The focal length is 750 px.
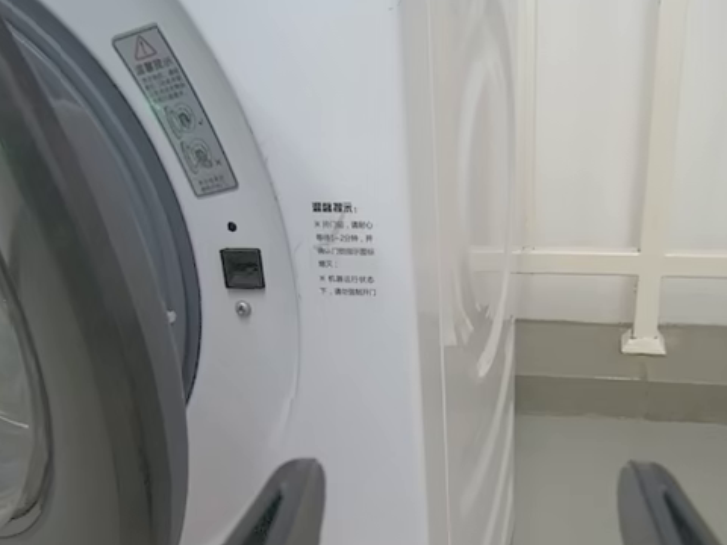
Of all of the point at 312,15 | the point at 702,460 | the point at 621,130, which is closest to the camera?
the point at 312,15

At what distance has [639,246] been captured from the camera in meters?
1.348

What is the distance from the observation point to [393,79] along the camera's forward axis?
35.5 centimetres

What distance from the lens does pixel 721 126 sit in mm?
1285

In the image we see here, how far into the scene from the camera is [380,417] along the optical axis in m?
0.401

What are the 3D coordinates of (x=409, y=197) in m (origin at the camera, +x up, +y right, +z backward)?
(0.035, 0.023, -0.372)

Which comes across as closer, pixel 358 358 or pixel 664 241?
pixel 358 358

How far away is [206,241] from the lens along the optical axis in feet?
1.393

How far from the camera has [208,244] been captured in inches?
16.72

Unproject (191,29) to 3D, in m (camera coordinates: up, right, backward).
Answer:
(0.109, -0.077, -0.380)

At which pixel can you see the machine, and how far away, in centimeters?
(388, 423), 40.1 centimeters

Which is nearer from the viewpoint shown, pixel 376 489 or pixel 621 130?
pixel 376 489

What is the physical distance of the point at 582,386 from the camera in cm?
121.8

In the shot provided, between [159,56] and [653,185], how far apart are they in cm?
98.7

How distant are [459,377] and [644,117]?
0.993 m

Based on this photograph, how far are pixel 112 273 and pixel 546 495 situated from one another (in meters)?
0.856

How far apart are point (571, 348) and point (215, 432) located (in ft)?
3.236

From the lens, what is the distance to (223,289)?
429mm
